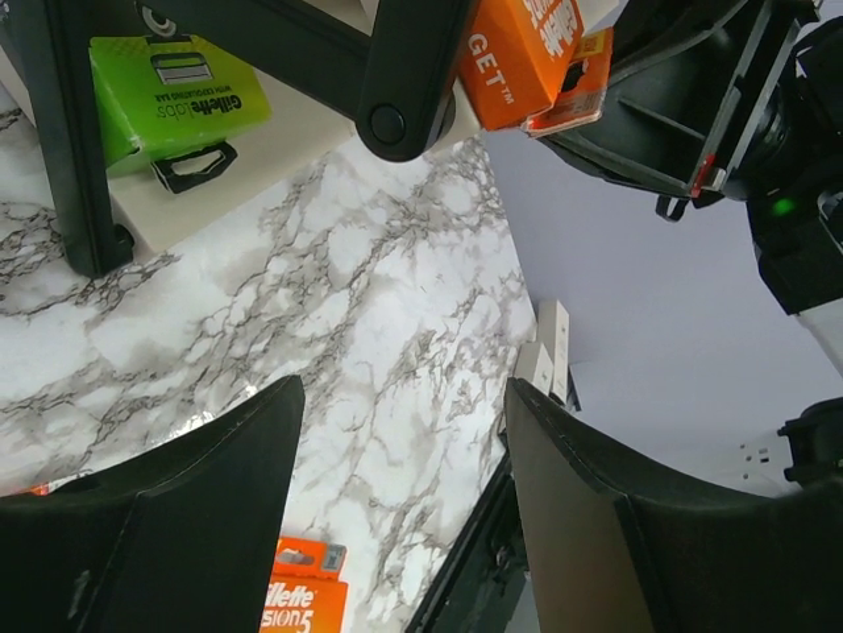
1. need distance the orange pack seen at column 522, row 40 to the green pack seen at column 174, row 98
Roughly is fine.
7 inches
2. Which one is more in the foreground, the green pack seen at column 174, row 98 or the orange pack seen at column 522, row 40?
the orange pack
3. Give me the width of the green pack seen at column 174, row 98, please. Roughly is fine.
2 inches
